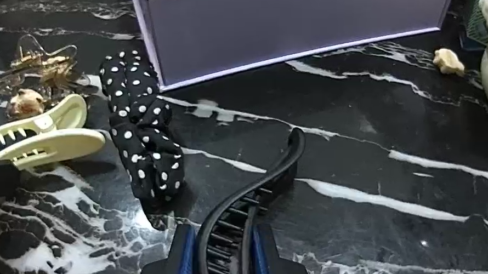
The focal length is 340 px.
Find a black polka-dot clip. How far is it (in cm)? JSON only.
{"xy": [152, 159], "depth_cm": 13.2}
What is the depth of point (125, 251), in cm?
13.0
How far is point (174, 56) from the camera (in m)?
0.173
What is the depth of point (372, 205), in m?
0.137
